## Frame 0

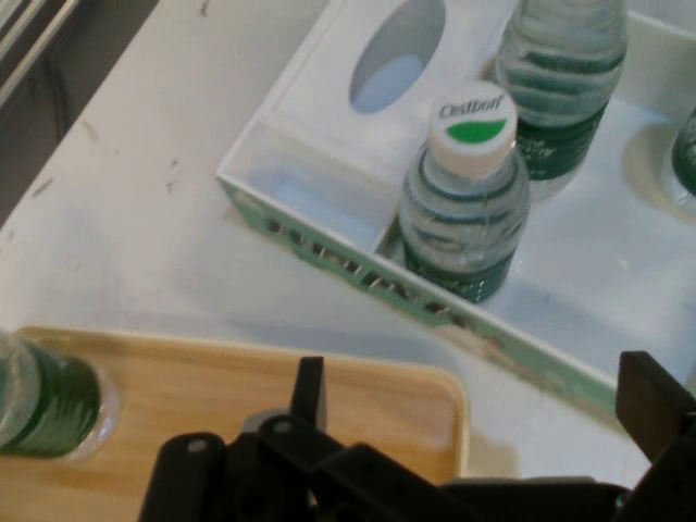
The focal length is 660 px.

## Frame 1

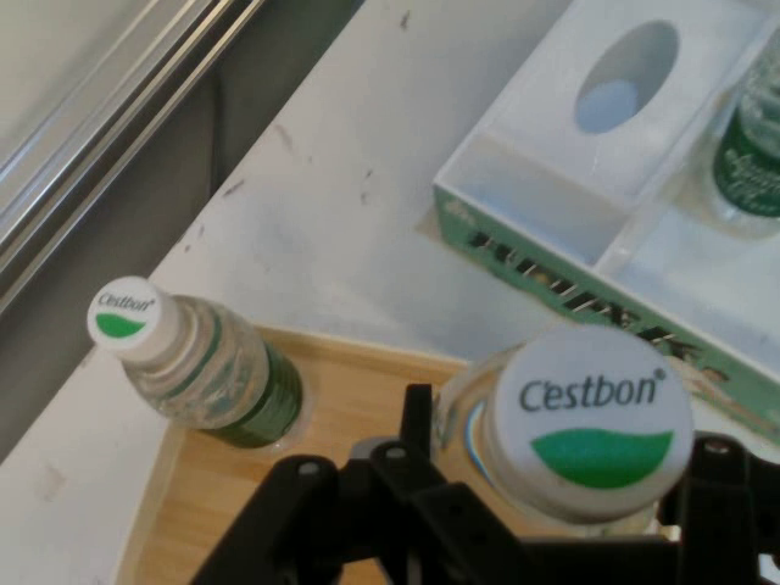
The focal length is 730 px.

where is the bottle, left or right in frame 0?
right
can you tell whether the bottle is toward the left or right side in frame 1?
left
